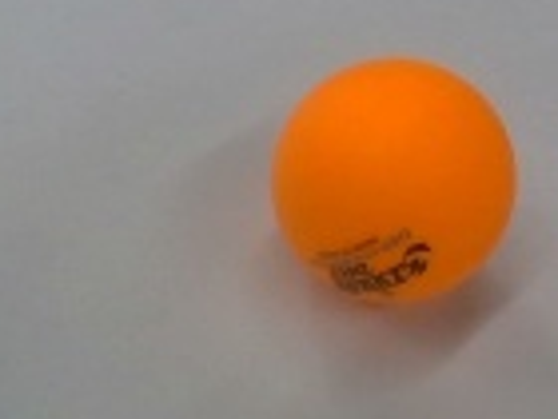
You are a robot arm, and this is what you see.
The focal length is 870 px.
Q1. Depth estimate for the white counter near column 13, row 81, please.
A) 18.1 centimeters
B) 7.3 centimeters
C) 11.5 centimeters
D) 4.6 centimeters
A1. A

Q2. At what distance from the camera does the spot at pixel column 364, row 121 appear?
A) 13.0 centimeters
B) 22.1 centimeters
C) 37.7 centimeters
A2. A

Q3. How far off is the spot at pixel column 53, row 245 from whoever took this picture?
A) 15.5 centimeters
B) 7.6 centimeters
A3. A

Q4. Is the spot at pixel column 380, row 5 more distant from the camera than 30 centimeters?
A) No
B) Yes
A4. A

